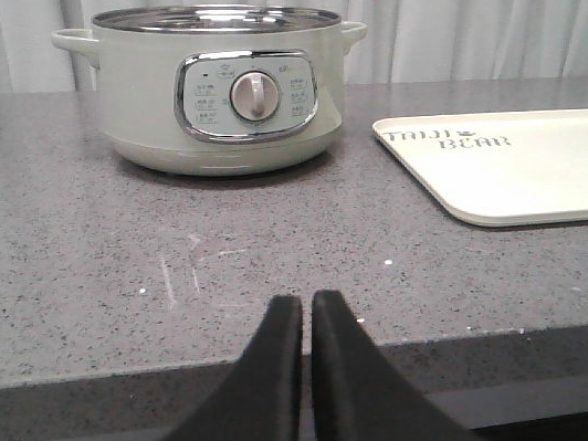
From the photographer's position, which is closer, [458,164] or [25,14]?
[458,164]

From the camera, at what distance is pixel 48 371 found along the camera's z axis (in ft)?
0.919

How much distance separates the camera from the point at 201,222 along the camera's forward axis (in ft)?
1.399

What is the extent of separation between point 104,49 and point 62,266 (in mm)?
201

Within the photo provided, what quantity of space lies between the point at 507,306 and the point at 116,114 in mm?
355

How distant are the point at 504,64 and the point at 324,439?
0.939 m

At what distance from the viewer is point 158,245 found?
15.51 inches

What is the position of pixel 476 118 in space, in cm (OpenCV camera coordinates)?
(22.2, -12.4, 65.3)

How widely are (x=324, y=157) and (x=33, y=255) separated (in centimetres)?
28.9

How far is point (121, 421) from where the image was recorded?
29.2 cm

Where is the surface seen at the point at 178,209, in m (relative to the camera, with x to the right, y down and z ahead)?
(-0.094, -0.009, 0.447)

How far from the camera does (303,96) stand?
464 mm

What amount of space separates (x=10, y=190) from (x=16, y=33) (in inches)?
16.30

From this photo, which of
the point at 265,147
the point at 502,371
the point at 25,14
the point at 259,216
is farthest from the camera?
the point at 25,14

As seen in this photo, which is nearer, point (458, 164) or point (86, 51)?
point (86, 51)

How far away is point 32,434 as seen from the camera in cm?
28.7

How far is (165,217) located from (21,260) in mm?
105

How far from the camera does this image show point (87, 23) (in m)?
0.785

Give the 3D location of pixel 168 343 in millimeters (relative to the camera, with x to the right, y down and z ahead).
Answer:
(-68, 66, 300)

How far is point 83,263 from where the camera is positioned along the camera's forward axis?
37.2cm

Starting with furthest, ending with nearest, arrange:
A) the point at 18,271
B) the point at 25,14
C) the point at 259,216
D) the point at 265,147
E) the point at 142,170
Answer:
the point at 25,14 → the point at 142,170 → the point at 265,147 → the point at 259,216 → the point at 18,271

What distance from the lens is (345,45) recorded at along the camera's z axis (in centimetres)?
53.9

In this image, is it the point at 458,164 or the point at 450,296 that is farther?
the point at 458,164
